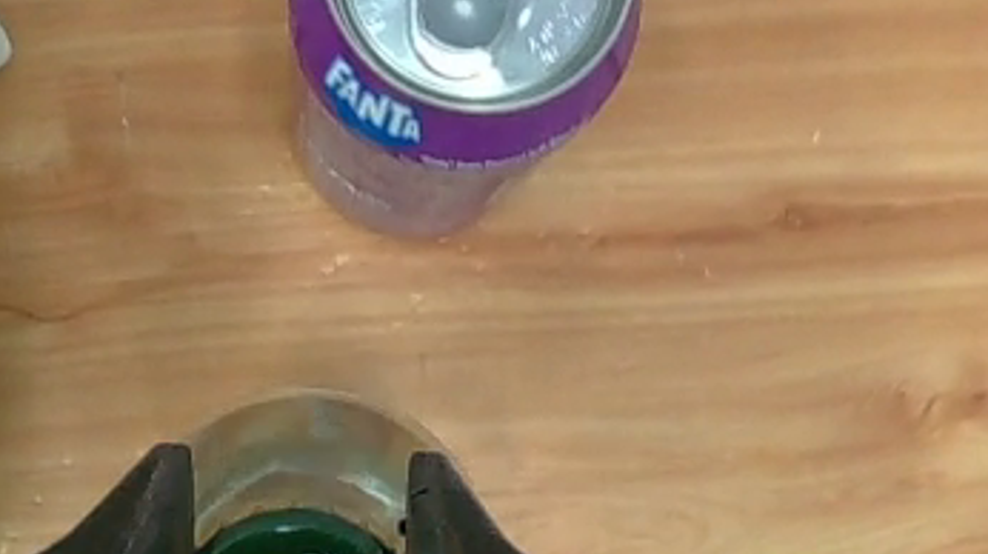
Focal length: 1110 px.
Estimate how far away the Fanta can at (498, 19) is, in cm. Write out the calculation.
Physical size ≈ 6.0 cm
Opposite edges: (292, 19), (638, 19)
Size in pixels = 638 - 292 = 346 px
Distance = focal length * physical size / size in pixels = 1110 * 6.0 / 346 = 19.2 cm
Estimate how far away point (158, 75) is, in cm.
29.8
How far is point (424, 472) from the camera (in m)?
0.140
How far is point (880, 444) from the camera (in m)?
0.300
